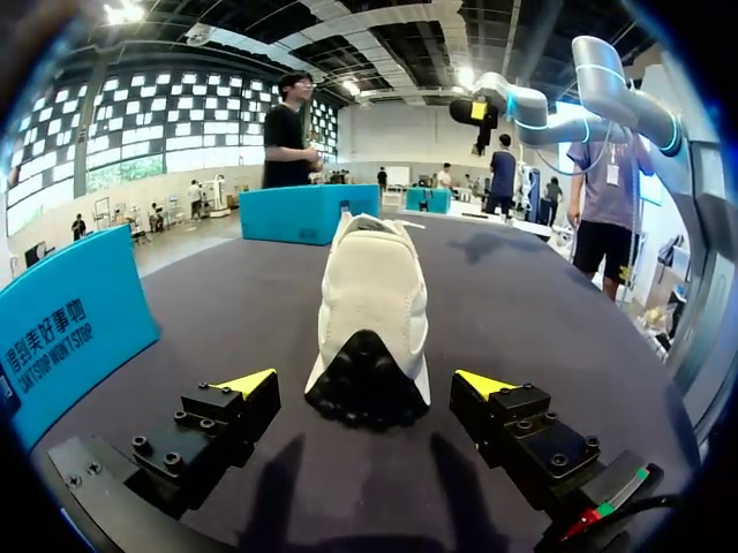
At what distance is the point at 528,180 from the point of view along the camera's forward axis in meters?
2.965

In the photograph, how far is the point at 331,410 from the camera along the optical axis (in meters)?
0.147

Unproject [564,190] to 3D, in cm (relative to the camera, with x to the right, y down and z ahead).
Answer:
(356.2, -165.3, 309.4)

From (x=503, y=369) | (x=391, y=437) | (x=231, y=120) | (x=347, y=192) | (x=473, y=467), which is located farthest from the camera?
(x=231, y=120)

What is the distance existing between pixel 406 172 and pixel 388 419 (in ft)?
22.516

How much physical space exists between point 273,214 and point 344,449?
0.581 metres

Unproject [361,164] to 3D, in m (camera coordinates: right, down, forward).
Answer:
(-0.164, -3.411, 6.475)

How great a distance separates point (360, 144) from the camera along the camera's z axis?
6.487m

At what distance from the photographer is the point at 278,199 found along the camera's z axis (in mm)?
559

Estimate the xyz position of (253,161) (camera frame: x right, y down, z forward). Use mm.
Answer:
(-3163, -3339, 5645)

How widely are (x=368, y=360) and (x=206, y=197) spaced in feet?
21.689

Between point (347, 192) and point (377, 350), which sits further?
point (347, 192)

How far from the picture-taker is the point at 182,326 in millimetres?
234

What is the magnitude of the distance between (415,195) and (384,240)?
1.604m

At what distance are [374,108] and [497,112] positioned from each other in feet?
24.041

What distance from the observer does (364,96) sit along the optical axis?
584.6 centimetres

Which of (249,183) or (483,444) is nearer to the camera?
(483,444)

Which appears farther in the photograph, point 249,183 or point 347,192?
point 249,183

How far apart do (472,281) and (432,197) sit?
132.8 cm

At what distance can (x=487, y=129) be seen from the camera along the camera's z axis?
1.308ft

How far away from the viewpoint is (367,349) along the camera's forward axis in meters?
0.116

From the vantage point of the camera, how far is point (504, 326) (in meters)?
0.252

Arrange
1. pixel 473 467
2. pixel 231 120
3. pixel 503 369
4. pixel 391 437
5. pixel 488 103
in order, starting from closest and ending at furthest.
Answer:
pixel 473 467
pixel 391 437
pixel 503 369
pixel 488 103
pixel 231 120
